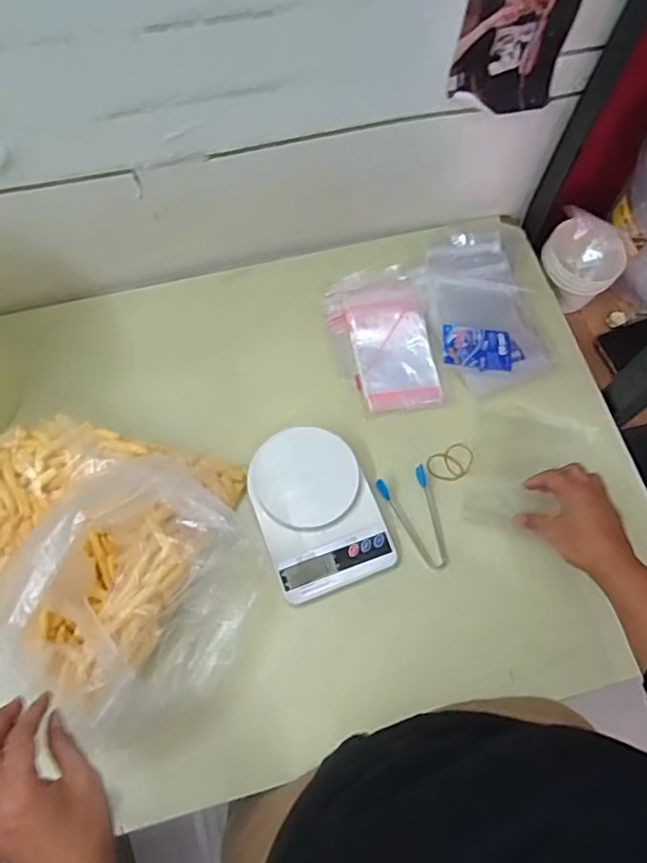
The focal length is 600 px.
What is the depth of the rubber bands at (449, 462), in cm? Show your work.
Endpoints: (426, 462), (473, 462)
Real size ≈ 5.5 cm
Apparent size = 473 - 426 = 47 px
Distance from the camera = focal length · real size / apparent size = 600 · 5.5 / 47 = 70.2 cm
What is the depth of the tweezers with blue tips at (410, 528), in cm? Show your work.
Endpoints: (415, 474), (447, 562)
Real size ≈ 10.5 cm
Apparent size = √((447 - 415)² + (562 - 474)²) = 94 px
Distance from the camera = focal length · real size / apparent size = 600 · 10.5 / 94 = 67.0 cm
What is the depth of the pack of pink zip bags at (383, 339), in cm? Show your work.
Endpoints: (370, 271), (394, 412)
Real size ≈ 17.4 cm
Apparent size = √((394 - 370)² + (412 - 271)²) = 143 px
Distance from the camera = focal length · real size / apparent size = 600 · 17.4 / 143 = 73.0 cm
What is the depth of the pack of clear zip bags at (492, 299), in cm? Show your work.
Endpoints: (447, 235), (508, 387)
Real size ≈ 20.1 cm
Apparent size = √((508 - 447)² + (387 - 235)²) = 164 px
Distance from the camera = focal length · real size / apparent size = 600 · 20.1 / 164 = 73.5 cm
